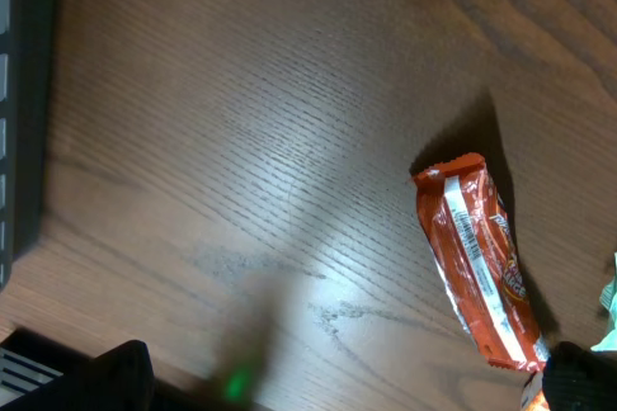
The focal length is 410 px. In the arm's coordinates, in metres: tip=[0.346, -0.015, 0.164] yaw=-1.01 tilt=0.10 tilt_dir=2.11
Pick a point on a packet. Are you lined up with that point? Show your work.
Packet: at (460, 207)
Going straight down, the gripper lands at: (375, 148)
Offset right in the image ≈ 0.050 m
Offset up in the image ≈ -0.023 m
Image right, in the arm's axes = (cos(yaw), sin(yaw)) = (cos(-1.01), sin(-1.01)) = (0.532, -0.847)
Image up, in the arm's axes = (-sin(yaw), cos(yaw)) = (0.847, 0.532)
Move = offset right · image right + offset up · image up = 0.050 · (0.532, -0.847) + (-0.023) · (0.847, 0.532) = (0.007, -0.055) m
New position = tip + move = (0.346, -0.015) + (0.007, -0.055) = (0.353, -0.070) m
Distance to move = √(0.007² + (-0.055)²) = 0.055 m
Lined up (within 0.02 m)? 0.055 ≥ 0.02, so no
